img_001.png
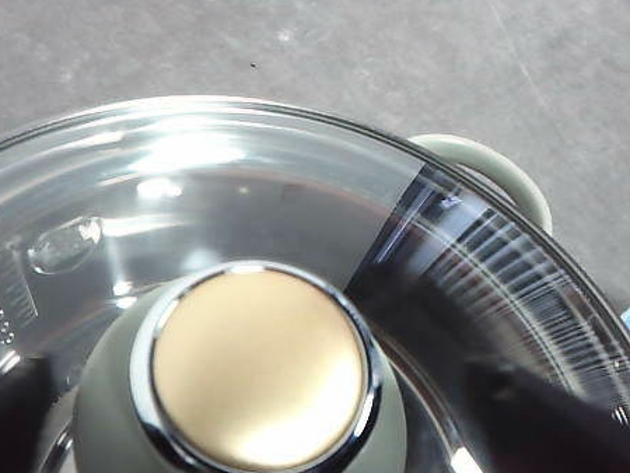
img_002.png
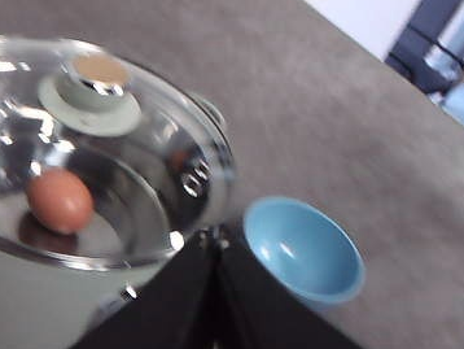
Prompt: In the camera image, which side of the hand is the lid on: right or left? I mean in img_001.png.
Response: Left.

